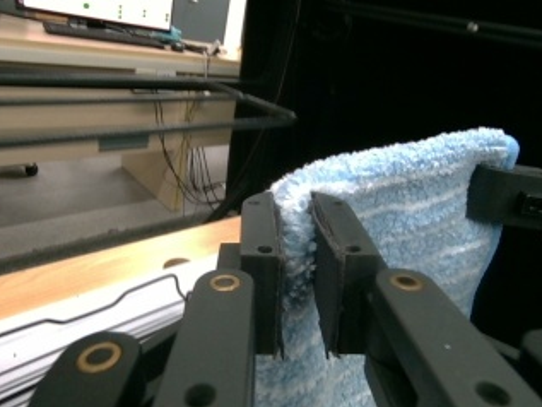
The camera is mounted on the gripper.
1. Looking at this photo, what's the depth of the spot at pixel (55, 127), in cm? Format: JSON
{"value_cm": 129}
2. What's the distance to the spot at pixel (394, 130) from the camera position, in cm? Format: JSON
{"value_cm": 132}
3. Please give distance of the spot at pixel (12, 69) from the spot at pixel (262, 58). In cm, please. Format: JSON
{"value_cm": 82}
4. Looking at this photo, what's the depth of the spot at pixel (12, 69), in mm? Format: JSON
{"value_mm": 1096}
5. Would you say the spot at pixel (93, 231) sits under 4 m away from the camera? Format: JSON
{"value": true}
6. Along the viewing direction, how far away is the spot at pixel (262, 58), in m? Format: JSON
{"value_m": 1.39}
